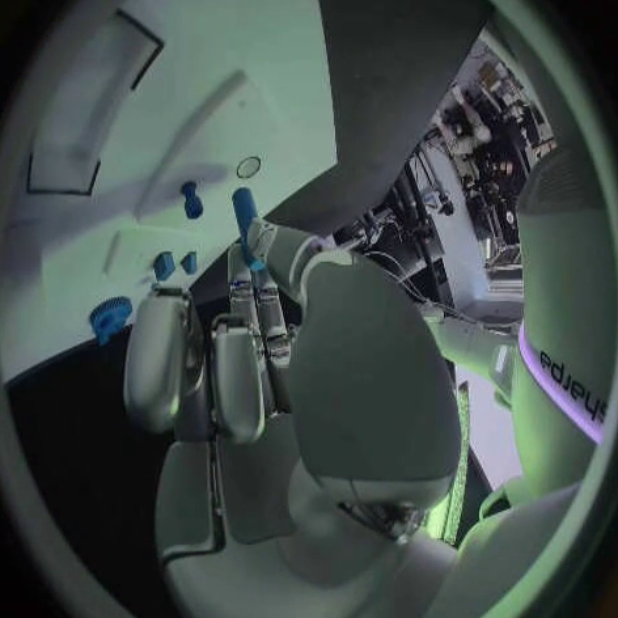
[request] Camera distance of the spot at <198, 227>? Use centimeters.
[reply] I'd estimate 15.2 cm.
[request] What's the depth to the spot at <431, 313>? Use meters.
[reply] Its depth is about 0.416 m.
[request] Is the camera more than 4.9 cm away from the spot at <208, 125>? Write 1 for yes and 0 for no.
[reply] 1
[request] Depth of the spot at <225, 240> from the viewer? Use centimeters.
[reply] 22.0 cm.
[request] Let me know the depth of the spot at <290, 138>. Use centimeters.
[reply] 12.4 cm or so.
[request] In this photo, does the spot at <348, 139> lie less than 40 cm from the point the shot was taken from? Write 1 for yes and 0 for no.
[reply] 1
